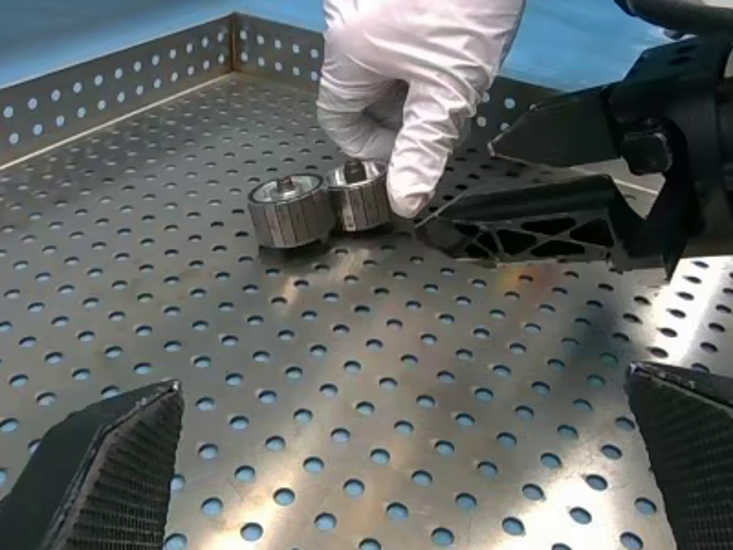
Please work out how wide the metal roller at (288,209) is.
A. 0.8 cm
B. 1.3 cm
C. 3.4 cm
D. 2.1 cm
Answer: C
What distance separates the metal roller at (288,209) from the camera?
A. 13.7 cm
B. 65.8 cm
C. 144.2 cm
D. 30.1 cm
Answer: D
